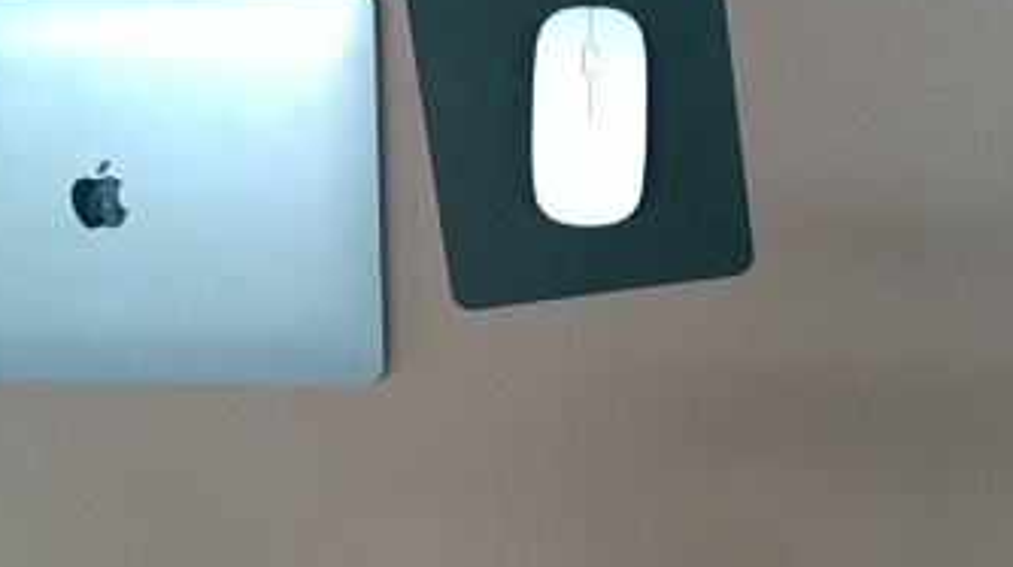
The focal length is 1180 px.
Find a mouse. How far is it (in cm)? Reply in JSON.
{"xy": [592, 116], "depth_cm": 60.0}
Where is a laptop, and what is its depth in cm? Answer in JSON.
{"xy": [107, 183], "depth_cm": 62.8}
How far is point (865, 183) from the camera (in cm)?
62.4
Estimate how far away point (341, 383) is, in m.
0.645
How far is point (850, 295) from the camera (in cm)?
63.5
